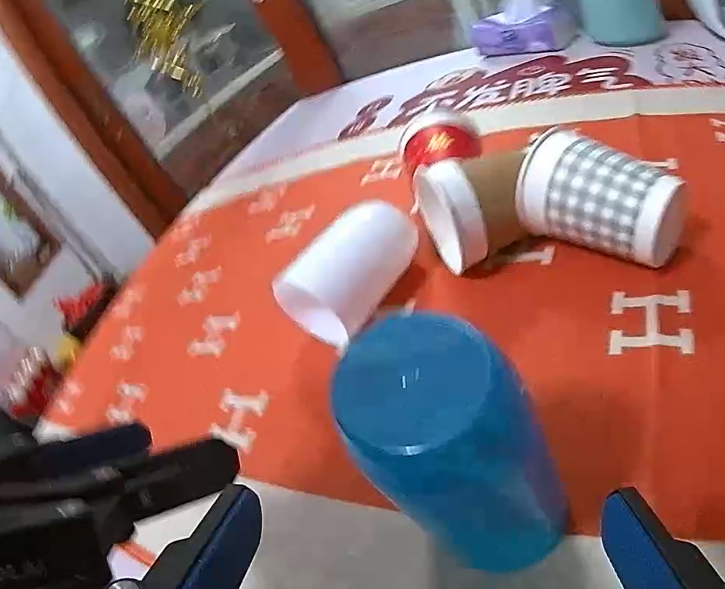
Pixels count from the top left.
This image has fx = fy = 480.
Prompt: Need depth of the surface at (x=189, y=85) from the camera. I need it in millimetres. A rough figure will do. Use a full sentence.
Response: Looking through the camera, the surface at (x=189, y=85) is about 1135 millimeters away.

Prompt: Is it the case that the surface at (x=702, y=416) lies farther from the camera than the surface at (x=639, y=88)? Return a boolean.
Response: false

Prompt: How far does the camera sit from the surface at (x=236, y=327)? I need it in millimetres. A rough figure will do. Use a full sentence.
Response: The surface at (x=236, y=327) sits 425 millimeters from the camera.

Prompt: nearer the camera? the surface at (x=378, y=100) or the surface at (x=681, y=477)
Use a full sentence.
Response: Between the surface at (x=681, y=477) and the surface at (x=378, y=100), the nearer to the camera turns out to be the surface at (x=681, y=477).

Prompt: the surface at (x=251, y=169) further than 470 millimeters from cam
Return a boolean.
Response: true

Prompt: How far would I have to move to get from the surface at (x=251, y=169) to the surface at (x=702, y=416) in a straight line? I need it in millimetres. A rough figure will do. Use a full sentence.
Response: The distance separating the surface at (x=251, y=169) and the surface at (x=702, y=416) is roughly 735 millimeters.

